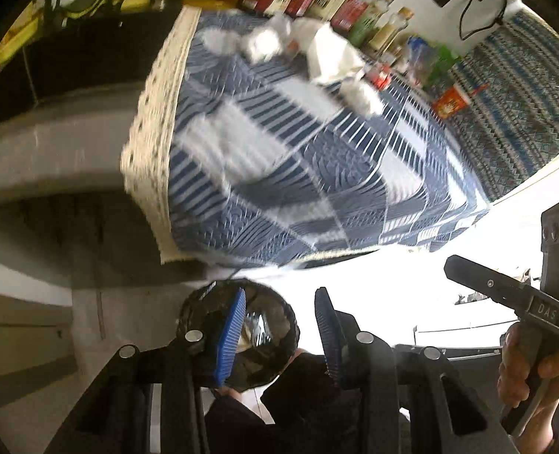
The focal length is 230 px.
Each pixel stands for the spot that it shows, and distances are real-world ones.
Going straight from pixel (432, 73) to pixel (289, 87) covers six hundred seventy-nine millimetres.
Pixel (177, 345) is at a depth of seventy millimetres.
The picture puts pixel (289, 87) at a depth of two hundred thirty-eight millimetres.
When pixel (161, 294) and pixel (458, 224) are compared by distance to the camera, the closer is pixel (458, 224).
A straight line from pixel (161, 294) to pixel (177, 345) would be eight hundred ninety-six millimetres long.
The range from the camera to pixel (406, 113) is three hundred eighty-three millimetres.
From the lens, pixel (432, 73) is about five hundred fifteen millimetres away.
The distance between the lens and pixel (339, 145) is two hundred twenty-six millimetres.
